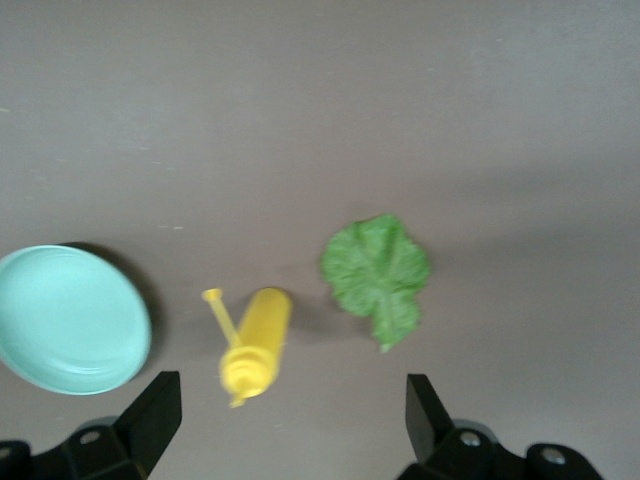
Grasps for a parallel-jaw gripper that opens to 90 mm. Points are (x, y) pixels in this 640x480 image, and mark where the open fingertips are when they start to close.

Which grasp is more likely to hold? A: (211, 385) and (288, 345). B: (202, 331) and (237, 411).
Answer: A

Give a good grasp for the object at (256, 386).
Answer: [[214, 351], [284, 375]]

